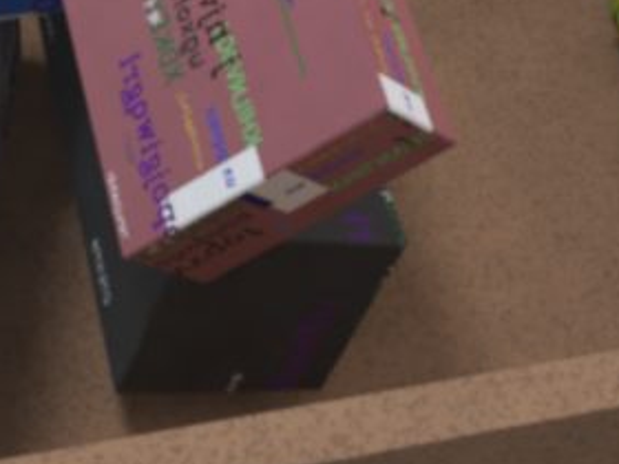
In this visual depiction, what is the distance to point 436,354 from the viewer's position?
511 millimetres

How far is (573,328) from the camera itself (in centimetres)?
52.4

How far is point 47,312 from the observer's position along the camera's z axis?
0.506m

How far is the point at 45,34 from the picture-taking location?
0.562 m

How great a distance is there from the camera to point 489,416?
29.5 cm

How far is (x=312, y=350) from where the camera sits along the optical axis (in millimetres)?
475
